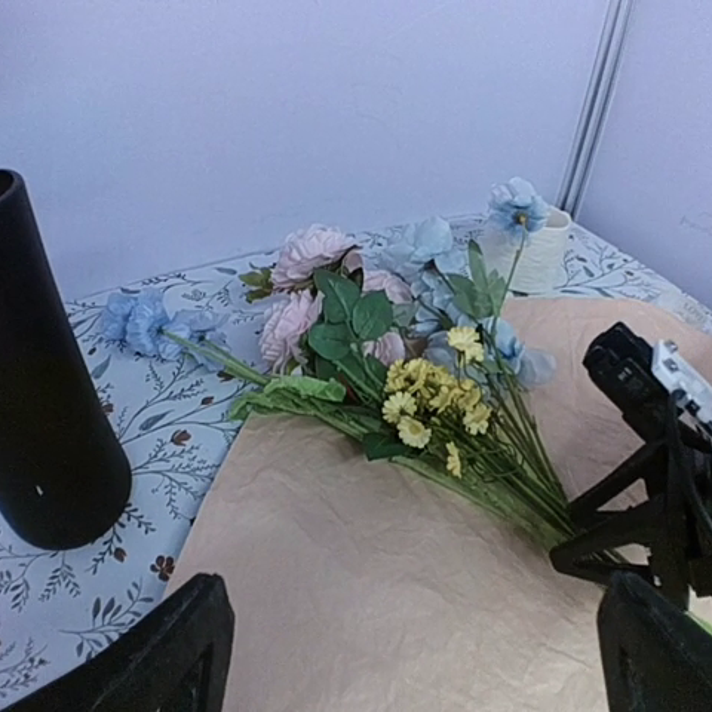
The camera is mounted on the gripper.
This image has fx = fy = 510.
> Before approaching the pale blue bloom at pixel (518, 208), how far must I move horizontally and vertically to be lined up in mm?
96 to the right, then 11 up
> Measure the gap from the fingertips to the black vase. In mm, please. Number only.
212
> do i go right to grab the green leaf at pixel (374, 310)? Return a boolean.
False
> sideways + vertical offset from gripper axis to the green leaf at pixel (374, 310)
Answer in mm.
30 to the left, then 46 down
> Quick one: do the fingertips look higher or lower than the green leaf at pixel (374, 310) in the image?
Lower
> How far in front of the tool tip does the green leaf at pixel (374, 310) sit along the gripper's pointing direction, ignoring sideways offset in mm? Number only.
283
